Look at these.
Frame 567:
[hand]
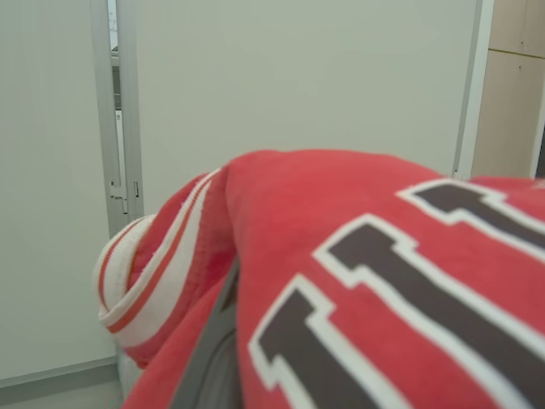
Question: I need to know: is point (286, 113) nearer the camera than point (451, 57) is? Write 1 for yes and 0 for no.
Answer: 1

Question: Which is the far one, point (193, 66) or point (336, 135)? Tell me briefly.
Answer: I'd go with point (336, 135).

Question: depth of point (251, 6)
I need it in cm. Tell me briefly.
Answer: About 91.0 cm from the camera.

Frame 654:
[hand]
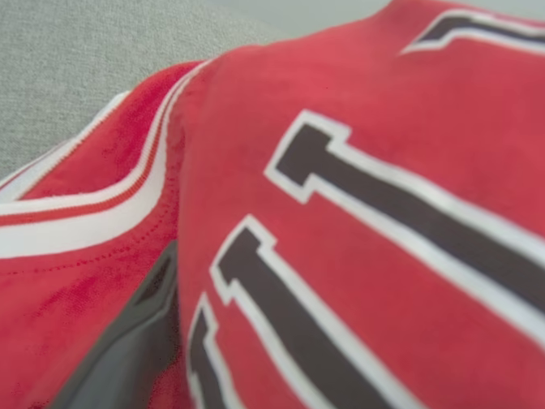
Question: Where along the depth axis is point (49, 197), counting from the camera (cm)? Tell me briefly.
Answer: The depth is 12.2 cm.

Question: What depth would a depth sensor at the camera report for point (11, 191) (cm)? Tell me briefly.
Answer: 12.3 cm or so.

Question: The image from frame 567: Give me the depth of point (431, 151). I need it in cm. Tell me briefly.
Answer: Depth: 124.0 cm.

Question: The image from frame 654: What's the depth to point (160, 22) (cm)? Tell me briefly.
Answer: It's about 24.3 cm away.

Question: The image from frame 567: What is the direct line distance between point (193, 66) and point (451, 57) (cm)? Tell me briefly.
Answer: They're about 78.0 cm apart.

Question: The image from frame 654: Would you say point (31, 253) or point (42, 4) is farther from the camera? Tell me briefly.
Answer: Point (42, 4) is the more distant one.

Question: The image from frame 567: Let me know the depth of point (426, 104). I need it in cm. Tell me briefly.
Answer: I'd say 119.3 cm.

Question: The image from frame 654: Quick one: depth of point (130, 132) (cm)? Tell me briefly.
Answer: Somewhere near 13.6 cm.

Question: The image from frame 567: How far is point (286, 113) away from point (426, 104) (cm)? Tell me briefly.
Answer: ~46.5 cm

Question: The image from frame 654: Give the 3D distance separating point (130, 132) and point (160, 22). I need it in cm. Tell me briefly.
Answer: Somewhere around 14.0 cm.

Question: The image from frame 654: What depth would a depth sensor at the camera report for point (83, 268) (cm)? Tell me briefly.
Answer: The depth is 11.3 cm.

